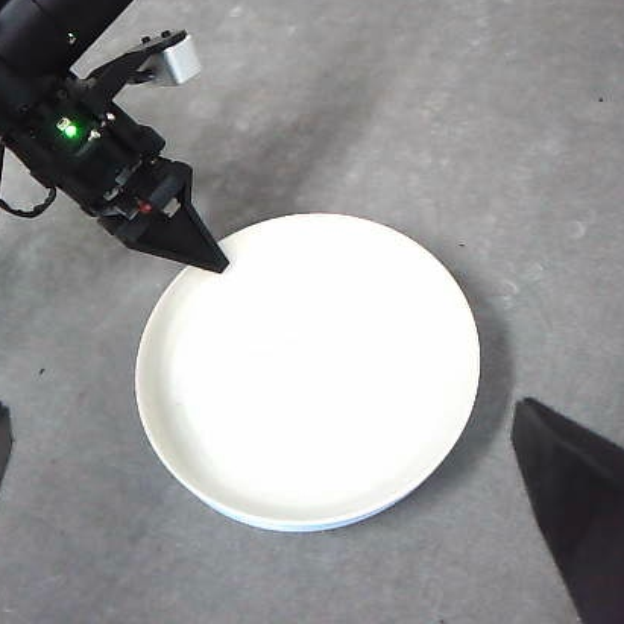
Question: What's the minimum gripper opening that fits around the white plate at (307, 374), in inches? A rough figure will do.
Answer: Something like 8 inches.

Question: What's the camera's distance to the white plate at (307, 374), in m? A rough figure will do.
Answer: Roughly 0.43 meters.

